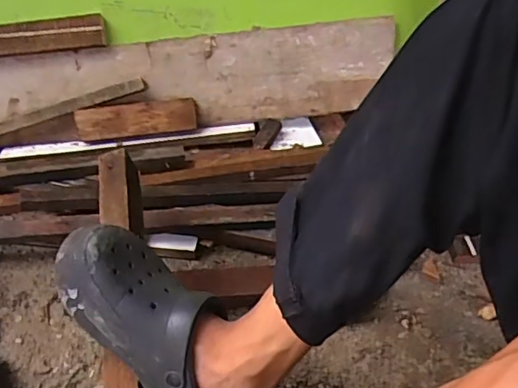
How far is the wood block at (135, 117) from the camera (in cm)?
103.6
